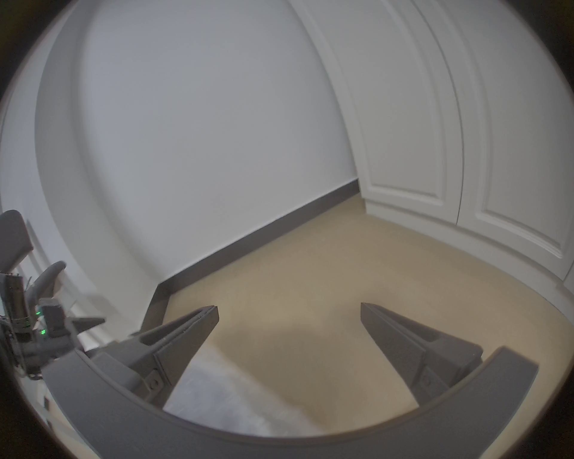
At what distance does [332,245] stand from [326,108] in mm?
674

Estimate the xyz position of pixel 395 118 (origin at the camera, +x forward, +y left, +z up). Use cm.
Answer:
(32.4, -31.1, 32.0)

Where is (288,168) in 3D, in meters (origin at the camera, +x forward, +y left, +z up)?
(0.685, -0.006, 0.285)

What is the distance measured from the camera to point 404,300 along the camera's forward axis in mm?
305

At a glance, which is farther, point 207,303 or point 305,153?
point 305,153

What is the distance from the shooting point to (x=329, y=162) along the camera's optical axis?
752 millimetres

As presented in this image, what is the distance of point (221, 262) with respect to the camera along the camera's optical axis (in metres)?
0.706

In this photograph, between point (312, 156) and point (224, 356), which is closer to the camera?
point (224, 356)

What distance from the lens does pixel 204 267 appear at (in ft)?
2.230

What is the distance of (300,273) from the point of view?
1.714 ft

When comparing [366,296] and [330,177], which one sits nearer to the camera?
[366,296]

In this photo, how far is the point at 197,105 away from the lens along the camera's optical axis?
17.74 inches

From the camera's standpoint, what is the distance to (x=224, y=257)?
2.311ft

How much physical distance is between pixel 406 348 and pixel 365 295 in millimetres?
374

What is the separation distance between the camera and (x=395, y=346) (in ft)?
0.177

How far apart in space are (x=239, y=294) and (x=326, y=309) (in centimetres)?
32.1

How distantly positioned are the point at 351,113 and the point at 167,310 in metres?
1.127

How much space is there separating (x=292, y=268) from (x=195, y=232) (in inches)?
17.51

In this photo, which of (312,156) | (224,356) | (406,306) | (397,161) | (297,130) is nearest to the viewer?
(406,306)

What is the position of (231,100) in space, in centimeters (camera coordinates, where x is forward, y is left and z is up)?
(49.4, 22.4, 52.5)

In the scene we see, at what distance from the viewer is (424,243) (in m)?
0.409

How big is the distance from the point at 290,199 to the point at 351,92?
0.514 metres

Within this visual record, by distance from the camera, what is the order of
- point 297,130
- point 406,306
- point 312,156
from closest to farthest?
point 406,306, point 297,130, point 312,156
